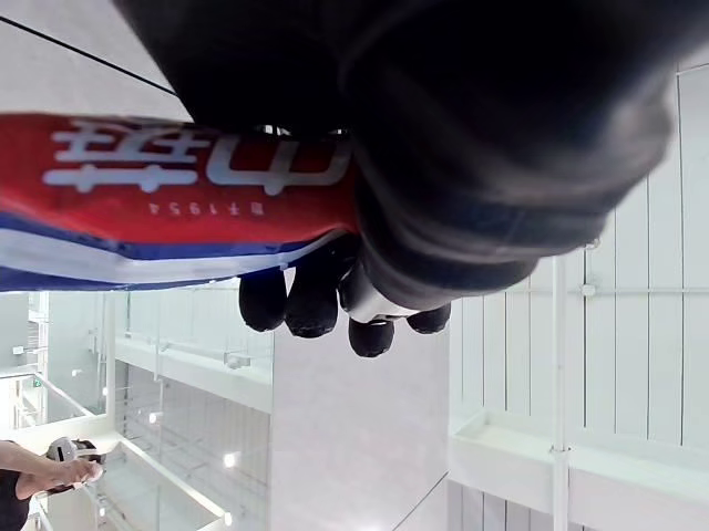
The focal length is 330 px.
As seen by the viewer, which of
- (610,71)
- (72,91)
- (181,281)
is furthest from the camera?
(72,91)

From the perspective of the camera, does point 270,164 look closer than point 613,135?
No

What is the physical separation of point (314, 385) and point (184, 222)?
39.21 inches

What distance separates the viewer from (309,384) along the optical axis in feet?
3.241

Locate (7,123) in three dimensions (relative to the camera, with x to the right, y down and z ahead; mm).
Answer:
(-71, -31, 65)

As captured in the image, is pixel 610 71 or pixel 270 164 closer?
pixel 610 71

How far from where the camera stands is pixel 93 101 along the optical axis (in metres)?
0.550

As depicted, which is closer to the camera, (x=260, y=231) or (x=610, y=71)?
(x=610, y=71)

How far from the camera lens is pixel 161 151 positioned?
7.3 cm

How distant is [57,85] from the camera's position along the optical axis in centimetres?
50.4

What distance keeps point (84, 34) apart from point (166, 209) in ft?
2.231

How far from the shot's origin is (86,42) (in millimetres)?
509

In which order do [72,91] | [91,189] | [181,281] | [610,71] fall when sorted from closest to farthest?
[610,71] → [91,189] → [181,281] → [72,91]

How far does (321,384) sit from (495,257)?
1025mm

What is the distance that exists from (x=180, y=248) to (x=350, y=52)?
0.052 metres

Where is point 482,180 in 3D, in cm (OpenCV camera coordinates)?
(1.8, -1.5, 5.1)

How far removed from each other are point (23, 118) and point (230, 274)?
52 mm

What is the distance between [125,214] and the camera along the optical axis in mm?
67

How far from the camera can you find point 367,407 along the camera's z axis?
3.884ft

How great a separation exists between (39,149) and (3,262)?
0.087ft

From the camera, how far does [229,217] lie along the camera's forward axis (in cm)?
7.2

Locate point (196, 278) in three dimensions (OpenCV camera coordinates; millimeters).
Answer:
(-43, 0, 86)

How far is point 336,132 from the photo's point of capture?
83 millimetres
